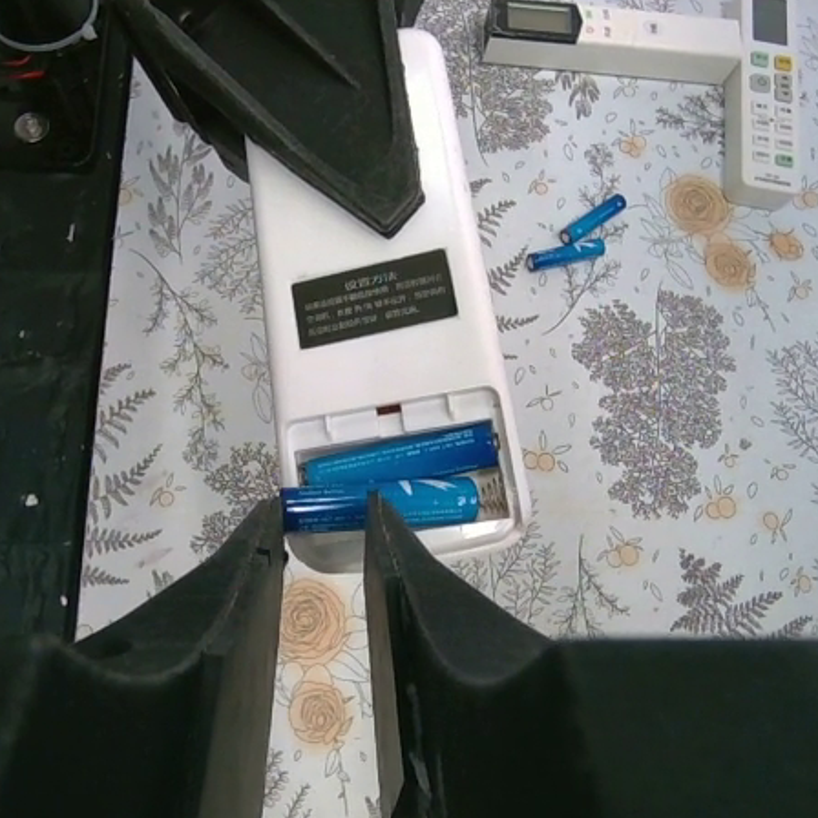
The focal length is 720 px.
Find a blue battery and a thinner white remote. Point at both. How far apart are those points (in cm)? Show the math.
Blue battery: pixel (459, 450), depth ≈ 15.4 cm
Thinner white remote: pixel (762, 95), depth ≈ 41.7 cm
Offset across the image ≈ 30.1 cm
Depth offset = 41.7 − 15.4 = 26.3 cm
Total distance = √(offset across the image² + depth offset²) = √(30.1² + 26.3²) = 40.0 cm
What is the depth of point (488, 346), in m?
0.157
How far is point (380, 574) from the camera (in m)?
0.104
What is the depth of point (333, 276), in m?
0.167
